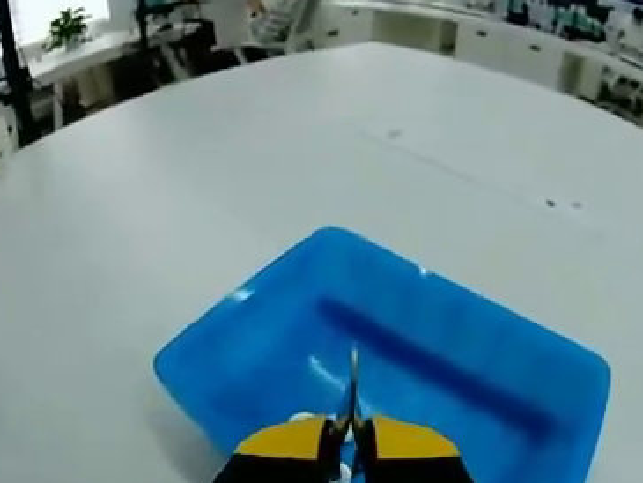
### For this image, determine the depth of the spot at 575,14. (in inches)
132.9 in or so.

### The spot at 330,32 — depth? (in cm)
294.8 cm, roughly.

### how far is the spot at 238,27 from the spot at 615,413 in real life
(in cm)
Looks like 477.7 cm.

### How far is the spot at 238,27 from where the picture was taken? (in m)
Its depth is about 3.912 m.

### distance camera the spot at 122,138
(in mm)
That's 447 mm.

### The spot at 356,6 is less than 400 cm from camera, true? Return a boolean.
true

